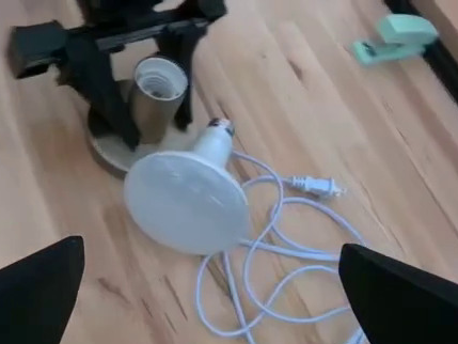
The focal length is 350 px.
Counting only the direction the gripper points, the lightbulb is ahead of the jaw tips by 13.1 centimeters.
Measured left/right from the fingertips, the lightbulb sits 1.1 centimeters left.
